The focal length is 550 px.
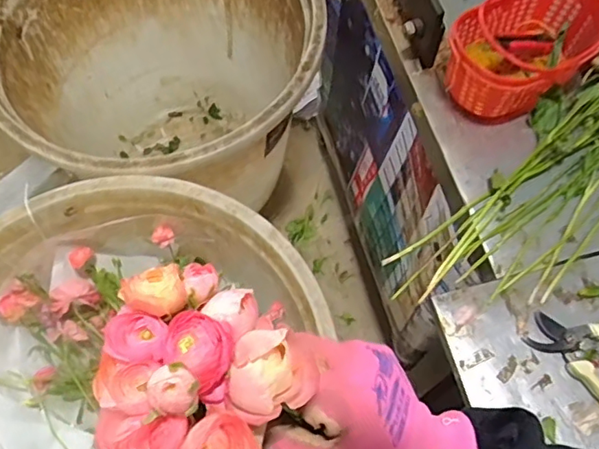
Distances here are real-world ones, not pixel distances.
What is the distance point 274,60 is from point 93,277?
79.0 centimetres

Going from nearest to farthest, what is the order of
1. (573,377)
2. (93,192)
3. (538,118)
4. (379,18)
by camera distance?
1. (573,377)
2. (538,118)
3. (379,18)
4. (93,192)

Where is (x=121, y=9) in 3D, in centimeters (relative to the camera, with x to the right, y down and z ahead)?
(-49.2, -57.7, 159.4)

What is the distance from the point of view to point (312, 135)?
1788 millimetres

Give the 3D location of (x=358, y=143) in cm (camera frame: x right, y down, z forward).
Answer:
(13.7, -18.1, 134.9)

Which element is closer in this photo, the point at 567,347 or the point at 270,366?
the point at 270,366

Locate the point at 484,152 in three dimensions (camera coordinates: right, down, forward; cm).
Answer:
(25.8, -9.5, 80.7)

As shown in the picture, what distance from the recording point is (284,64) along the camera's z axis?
152.3 centimetres

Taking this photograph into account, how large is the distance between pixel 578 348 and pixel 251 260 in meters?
0.588

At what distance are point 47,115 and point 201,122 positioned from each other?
518 millimetres

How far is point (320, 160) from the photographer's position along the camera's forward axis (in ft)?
5.751

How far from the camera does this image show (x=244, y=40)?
5.393 feet

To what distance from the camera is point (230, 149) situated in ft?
3.543

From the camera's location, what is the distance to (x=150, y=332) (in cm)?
22.6

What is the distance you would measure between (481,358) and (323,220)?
1017 millimetres

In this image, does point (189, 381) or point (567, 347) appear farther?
point (567, 347)

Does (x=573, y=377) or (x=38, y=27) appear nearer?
(x=573, y=377)

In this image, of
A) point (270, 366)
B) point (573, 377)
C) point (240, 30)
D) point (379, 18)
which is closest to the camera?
point (270, 366)

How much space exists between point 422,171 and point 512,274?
34.1 cm

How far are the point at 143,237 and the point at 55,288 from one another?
0.211 m

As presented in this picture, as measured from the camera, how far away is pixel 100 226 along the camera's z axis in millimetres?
1078

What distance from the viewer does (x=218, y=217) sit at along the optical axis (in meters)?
1.016

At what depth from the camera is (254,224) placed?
39.04 inches
